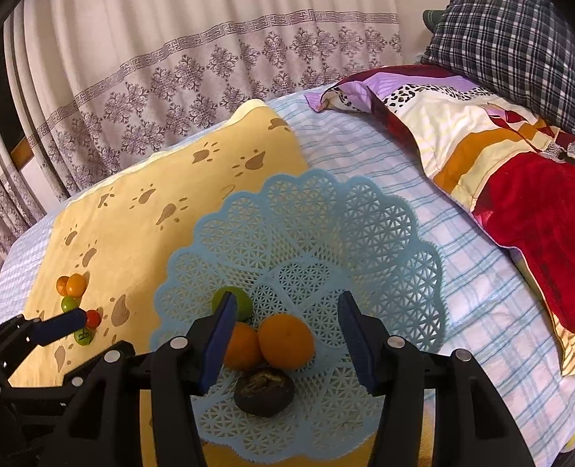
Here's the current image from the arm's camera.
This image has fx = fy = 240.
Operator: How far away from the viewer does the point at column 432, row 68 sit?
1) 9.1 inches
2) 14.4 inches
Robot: 2
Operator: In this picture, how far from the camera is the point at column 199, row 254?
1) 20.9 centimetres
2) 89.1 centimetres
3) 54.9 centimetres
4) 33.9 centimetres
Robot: 1
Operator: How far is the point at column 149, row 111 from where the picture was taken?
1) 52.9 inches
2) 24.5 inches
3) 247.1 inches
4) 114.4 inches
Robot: 2
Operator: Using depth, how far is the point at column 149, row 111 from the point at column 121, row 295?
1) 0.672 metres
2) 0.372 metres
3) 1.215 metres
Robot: 1
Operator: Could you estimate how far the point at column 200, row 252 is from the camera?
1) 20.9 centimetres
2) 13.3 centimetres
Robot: 1
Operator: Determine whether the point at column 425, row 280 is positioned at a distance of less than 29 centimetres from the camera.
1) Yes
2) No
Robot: 1
